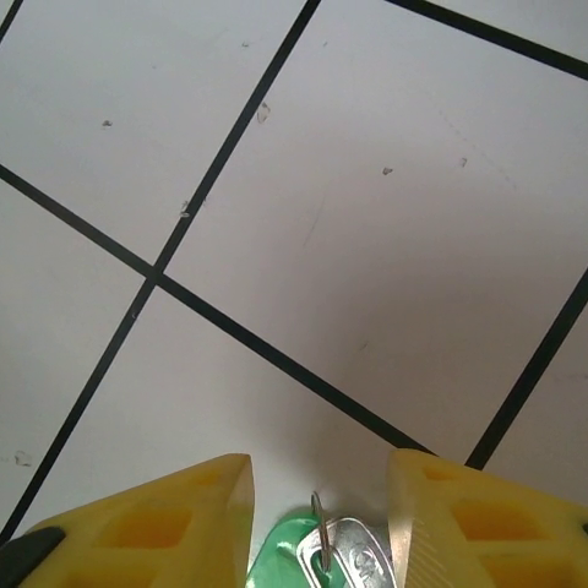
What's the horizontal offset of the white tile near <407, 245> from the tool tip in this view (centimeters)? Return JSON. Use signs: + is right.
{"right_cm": 2.3}
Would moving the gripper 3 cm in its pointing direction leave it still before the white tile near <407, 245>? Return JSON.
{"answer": true}
